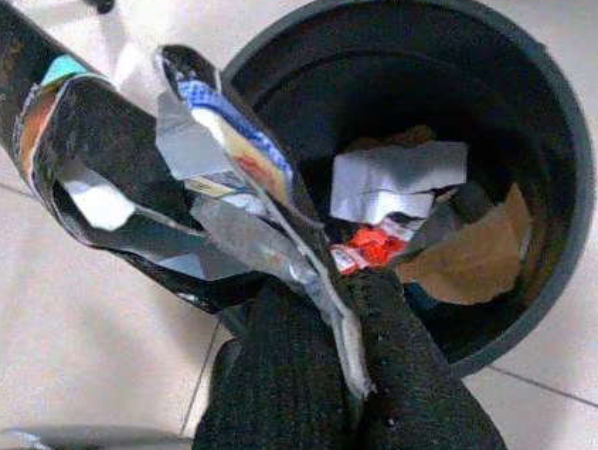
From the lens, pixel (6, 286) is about 74.2 cm away.
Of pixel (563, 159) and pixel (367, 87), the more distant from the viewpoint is pixel (367, 87).
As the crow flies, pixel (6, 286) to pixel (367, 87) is 55.0 cm.
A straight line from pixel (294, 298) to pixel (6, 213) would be 78.8 cm long.
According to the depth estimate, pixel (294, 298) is 7.4 cm from the camera.
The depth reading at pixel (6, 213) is 75.9 cm.
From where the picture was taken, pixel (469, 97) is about 43.3 cm away.
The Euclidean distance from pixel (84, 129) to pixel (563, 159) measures 31.0 cm.
